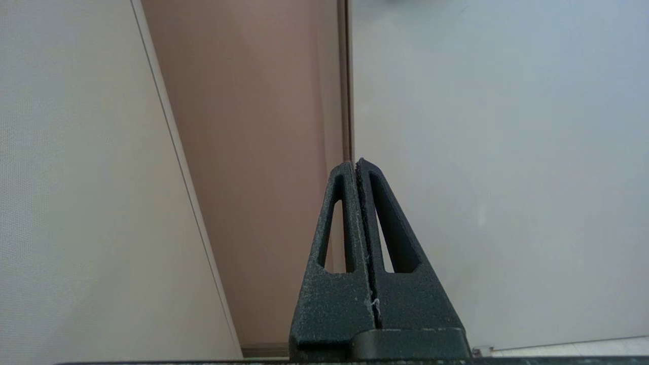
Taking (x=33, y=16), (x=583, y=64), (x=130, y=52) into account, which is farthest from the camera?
(x=583, y=64)

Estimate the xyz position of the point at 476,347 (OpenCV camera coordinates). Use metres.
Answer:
(0.373, 0.396, 0.806)

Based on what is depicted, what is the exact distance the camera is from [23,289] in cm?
25.2

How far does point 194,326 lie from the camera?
1.722 feet

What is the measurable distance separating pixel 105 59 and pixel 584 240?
0.858 metres

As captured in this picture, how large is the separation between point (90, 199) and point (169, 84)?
30.3 centimetres

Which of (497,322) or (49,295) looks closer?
(49,295)

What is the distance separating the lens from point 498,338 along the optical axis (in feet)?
2.641

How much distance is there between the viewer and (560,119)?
54.3cm

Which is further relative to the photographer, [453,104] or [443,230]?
[443,230]

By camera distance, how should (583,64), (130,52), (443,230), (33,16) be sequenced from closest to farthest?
(33,16)
(130,52)
(583,64)
(443,230)

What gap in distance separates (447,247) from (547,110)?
0.302m

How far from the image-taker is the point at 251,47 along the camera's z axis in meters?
0.532

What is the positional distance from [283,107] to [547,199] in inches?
20.46

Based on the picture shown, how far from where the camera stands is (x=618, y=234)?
2.162ft

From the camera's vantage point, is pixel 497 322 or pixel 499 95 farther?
pixel 497 322

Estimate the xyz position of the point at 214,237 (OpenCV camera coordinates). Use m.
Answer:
(-0.238, 0.109, 0.704)

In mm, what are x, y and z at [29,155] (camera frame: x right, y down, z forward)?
(-228, -23, 252)

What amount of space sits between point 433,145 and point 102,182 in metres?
0.473

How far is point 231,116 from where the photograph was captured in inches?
23.04

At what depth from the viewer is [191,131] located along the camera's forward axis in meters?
0.593

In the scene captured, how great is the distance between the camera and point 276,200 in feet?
2.195

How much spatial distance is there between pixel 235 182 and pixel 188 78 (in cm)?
20.4
